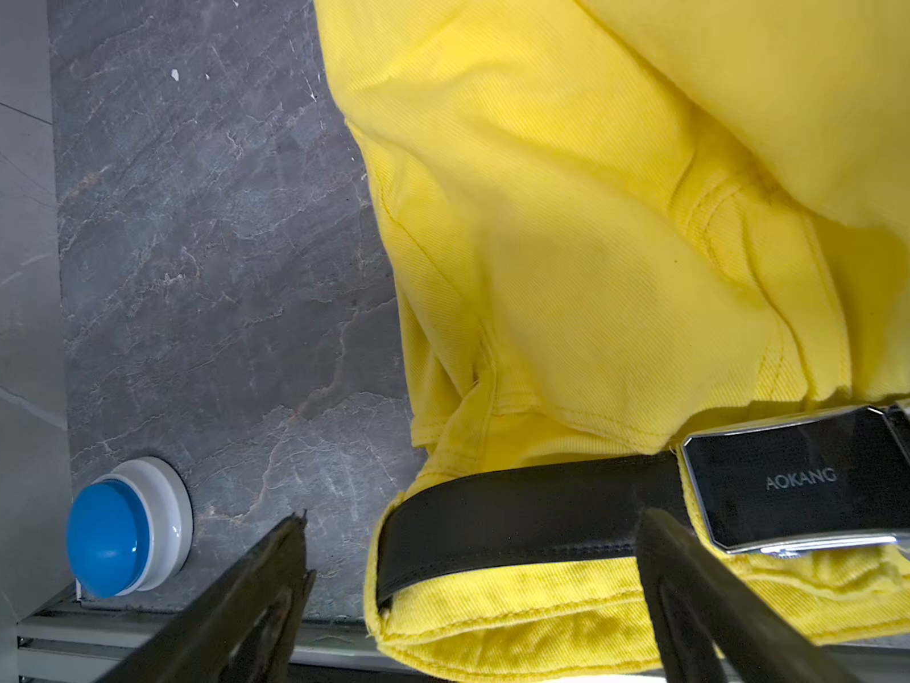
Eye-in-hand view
Looking at the image, how far left or right of the fingertips is the belt (mm)? A rough figure will do.

148 to the right

How far does the TCP still need to travel forward to reach the level of the belt (mm)? A rough figure will do. Number only.

33

